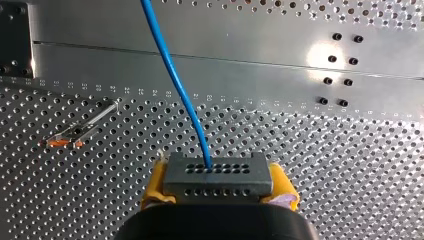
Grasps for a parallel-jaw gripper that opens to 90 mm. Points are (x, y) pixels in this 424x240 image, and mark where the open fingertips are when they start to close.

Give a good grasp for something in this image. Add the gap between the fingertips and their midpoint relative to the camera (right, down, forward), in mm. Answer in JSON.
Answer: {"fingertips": [[42, 131], [108, 134]], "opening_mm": 69, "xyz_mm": [-147, 4, 321]}

